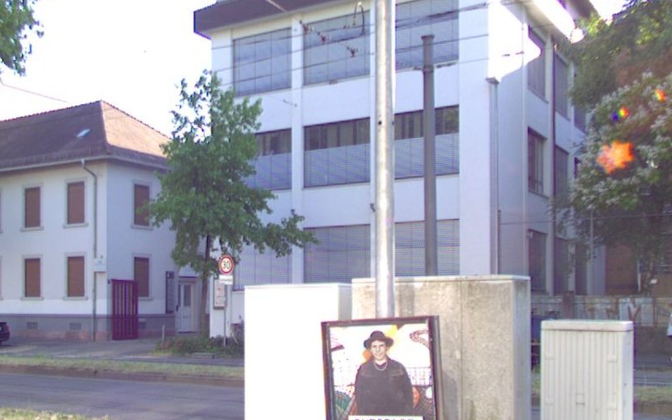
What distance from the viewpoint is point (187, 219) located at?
24949mm

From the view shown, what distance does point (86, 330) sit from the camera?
36.0 meters

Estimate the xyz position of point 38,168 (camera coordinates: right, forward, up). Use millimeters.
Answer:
(-13357, 36953, 1896)

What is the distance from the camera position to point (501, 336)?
541 cm

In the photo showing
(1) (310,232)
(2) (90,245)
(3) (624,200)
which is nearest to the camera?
(3) (624,200)

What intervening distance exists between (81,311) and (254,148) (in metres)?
13.5

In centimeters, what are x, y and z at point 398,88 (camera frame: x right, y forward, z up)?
(33, 488, 65)

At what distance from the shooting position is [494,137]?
29.1m

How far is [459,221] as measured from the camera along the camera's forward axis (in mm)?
28837

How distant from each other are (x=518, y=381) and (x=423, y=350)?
1.14 m

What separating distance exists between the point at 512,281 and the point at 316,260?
85.2 feet

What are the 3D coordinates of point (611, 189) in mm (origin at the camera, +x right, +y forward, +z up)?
(7590, 25317, 493)

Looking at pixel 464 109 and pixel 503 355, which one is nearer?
pixel 503 355

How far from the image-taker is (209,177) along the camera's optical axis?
26393 millimetres

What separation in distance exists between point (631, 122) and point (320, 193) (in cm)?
1076

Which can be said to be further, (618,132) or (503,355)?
(618,132)

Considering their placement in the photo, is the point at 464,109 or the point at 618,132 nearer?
the point at 618,132

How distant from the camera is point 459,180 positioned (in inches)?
1142

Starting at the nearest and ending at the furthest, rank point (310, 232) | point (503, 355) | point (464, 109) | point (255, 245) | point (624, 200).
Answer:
point (503, 355), point (624, 200), point (255, 245), point (464, 109), point (310, 232)

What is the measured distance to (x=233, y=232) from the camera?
87.0ft

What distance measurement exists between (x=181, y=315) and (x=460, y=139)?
17871mm

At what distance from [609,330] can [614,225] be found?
23.4 metres

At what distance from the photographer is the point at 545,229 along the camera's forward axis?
3493cm
